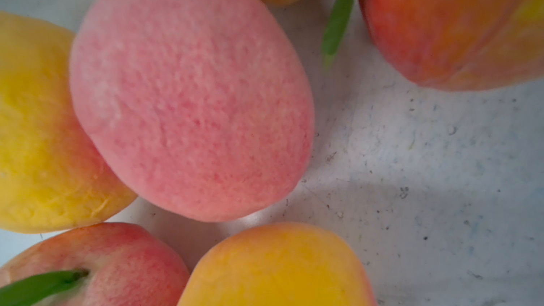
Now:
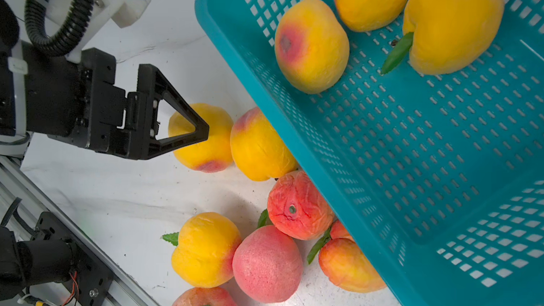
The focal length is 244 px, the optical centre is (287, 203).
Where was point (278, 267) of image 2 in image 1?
[224, 52]
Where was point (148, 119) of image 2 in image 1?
moved
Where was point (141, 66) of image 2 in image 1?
out of view
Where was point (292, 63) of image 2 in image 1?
out of view
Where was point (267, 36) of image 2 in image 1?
out of view
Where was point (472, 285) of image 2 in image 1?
out of view
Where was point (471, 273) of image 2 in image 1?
out of view
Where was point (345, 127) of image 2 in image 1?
out of view
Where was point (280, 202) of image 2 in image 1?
out of view
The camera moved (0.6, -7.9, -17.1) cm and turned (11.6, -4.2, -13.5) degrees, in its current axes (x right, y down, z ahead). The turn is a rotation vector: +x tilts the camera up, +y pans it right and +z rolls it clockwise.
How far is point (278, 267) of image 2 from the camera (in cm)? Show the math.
Same point in image 1: (224, 52)
Lens distortion: small, but non-square pixels can throw off triangulation
Depth by eye ≈ 23.3 cm
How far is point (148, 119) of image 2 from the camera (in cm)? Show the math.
Same point in image 1: it moved, so can't triangulate
Depth by eye ≈ 18.7 cm
